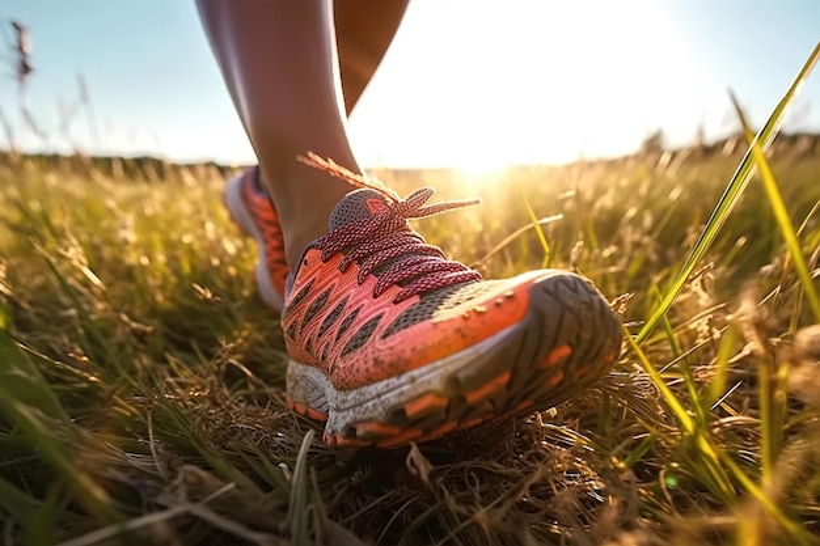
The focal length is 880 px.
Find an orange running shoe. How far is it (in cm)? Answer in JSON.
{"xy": [428, 331], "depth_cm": 56.0}
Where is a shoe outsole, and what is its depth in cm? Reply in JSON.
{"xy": [476, 373], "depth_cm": 52.7}
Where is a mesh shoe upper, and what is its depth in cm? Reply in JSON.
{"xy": [389, 293], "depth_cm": 63.4}
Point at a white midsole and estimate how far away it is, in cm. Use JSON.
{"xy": [381, 390], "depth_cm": 57.0}
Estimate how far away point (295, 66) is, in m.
0.736
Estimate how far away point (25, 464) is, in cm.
58.5
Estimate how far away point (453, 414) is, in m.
0.538
